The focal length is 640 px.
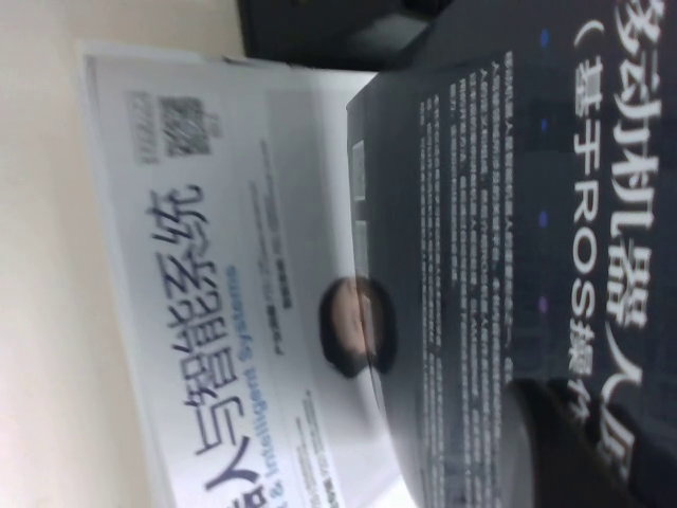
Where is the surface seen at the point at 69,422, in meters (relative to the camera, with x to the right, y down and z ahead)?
(-0.102, 0.061, 0.247)

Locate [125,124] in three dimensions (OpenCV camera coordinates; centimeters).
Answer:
(-7.4, -4.9, 22.8)

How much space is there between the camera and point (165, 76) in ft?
0.80

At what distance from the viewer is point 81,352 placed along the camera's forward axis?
255 mm

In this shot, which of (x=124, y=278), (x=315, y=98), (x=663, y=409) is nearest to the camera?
(x=663, y=409)

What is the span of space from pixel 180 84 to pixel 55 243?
7.9cm

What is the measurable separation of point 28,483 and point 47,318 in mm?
60

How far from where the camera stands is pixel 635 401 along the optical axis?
8.6 centimetres

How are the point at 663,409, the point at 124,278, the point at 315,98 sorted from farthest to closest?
the point at 315,98, the point at 124,278, the point at 663,409

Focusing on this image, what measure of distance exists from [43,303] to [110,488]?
0.08m

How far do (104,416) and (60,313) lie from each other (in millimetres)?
45

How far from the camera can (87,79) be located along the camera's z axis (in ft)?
0.72

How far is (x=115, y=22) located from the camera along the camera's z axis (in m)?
0.29

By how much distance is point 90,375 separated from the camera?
0.842ft

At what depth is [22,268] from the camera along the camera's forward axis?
241 millimetres

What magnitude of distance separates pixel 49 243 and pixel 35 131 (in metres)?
0.04

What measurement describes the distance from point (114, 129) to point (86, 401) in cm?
10.8

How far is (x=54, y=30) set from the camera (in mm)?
262

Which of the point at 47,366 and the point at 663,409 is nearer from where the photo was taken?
the point at 663,409

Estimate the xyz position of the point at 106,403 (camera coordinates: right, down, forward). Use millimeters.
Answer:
(-92, 57, 260)

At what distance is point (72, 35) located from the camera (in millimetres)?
268

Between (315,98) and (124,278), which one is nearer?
(124,278)
